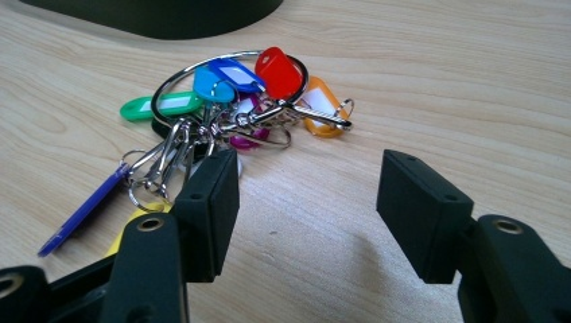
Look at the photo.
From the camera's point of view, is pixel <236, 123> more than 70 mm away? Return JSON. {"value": true}
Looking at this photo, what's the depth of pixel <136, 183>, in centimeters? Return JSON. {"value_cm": 13.2}
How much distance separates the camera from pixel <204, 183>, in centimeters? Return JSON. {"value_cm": 7.7}
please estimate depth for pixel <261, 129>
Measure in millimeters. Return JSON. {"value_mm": 145}
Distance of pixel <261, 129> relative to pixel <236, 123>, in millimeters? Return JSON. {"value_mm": 17}
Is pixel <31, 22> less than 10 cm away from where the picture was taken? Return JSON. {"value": false}
